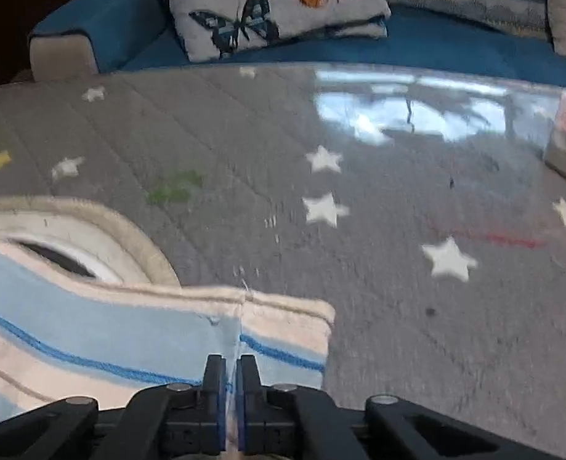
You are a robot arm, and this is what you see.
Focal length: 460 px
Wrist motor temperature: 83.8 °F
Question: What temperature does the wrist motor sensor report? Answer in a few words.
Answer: 83.8 °F

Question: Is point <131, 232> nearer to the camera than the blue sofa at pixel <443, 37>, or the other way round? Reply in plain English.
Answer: The nearer one is point <131, 232>.

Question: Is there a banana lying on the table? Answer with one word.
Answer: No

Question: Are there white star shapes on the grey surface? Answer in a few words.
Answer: Yes, several white stars.

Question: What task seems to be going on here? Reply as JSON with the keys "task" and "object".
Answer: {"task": "handling or folding a cloth on a table", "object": "striped cloth"}

